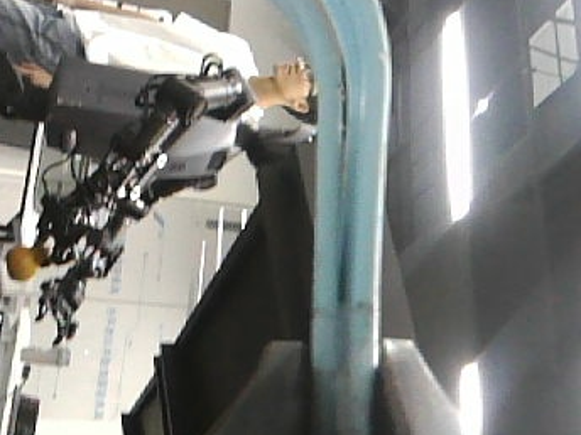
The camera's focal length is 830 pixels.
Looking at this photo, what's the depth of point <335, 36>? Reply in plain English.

The depth of point <335, 36> is 10.2 cm.

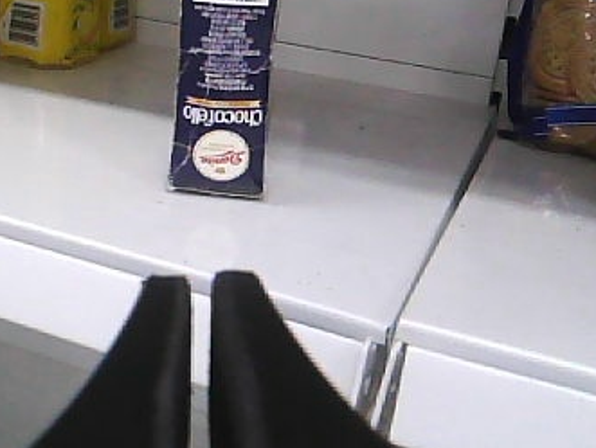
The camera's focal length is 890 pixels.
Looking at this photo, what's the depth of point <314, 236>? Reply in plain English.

The depth of point <314, 236> is 35.1 cm.

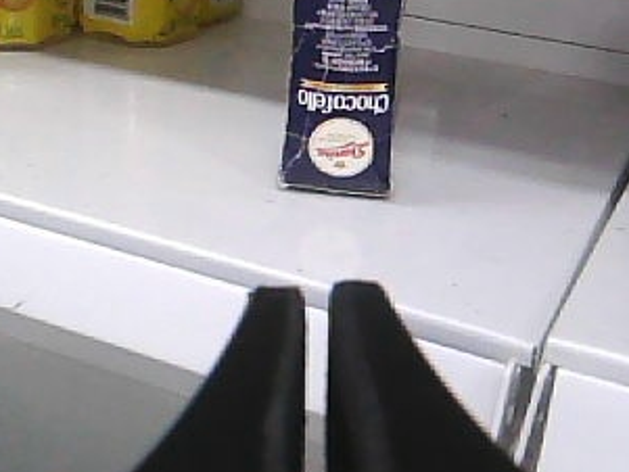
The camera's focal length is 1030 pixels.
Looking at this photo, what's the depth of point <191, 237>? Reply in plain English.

The depth of point <191, 237> is 33.2 cm.

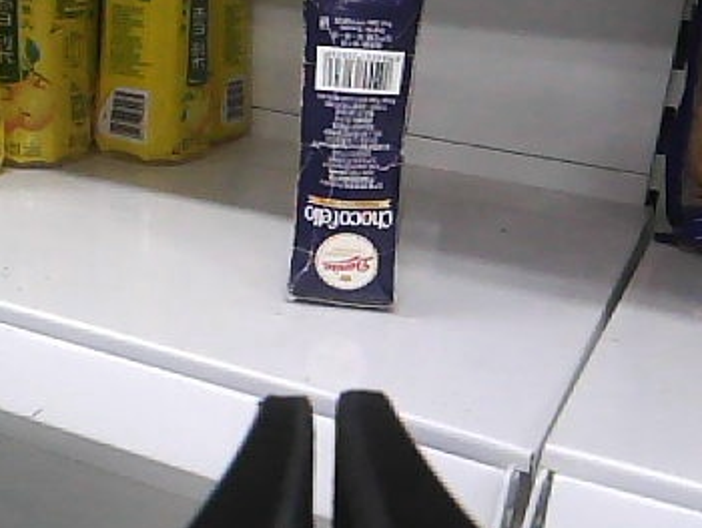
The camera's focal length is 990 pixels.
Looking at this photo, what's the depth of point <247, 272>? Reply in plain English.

The depth of point <247, 272> is 40.5 cm.

